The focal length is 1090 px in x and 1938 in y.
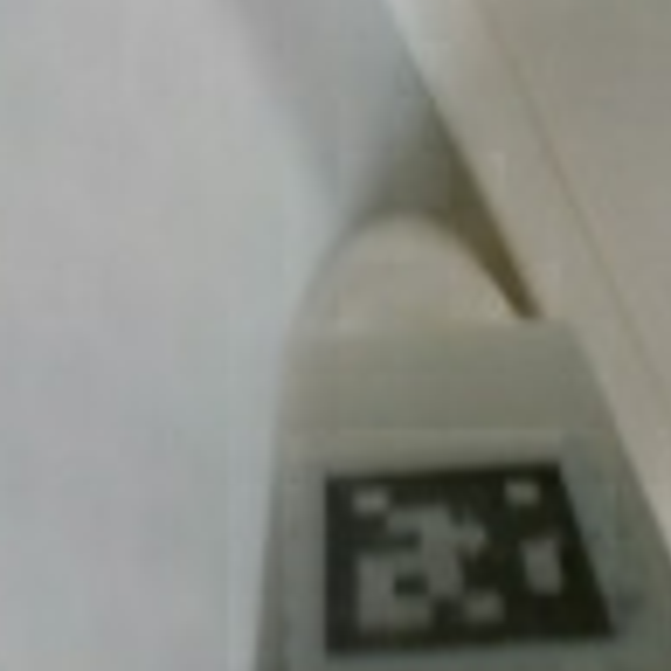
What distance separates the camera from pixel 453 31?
118 millimetres

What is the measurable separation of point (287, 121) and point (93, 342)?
0.030 metres

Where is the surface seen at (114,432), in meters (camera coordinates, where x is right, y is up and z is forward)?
(-0.029, -0.007, 0.145)

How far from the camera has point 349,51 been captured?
0.464 ft

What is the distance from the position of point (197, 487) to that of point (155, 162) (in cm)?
2.5

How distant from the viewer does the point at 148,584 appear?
14.7cm

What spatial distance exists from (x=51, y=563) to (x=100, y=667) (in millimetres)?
10

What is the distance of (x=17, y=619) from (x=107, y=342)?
0.95 inches

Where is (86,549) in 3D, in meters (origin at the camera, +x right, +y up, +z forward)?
(-0.033, -0.016, 0.146)

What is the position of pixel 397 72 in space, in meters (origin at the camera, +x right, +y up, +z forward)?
(0.008, 0.019, 0.142)

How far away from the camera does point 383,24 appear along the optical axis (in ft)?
0.463

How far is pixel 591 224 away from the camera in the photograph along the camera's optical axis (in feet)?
0.396

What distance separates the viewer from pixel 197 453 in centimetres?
14.6

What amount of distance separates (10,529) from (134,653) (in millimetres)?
18

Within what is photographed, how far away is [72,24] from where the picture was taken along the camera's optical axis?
0.140 meters

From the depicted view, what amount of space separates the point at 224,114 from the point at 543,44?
0.143 feet

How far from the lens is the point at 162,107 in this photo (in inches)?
5.57

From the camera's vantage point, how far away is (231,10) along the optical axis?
0.141 m
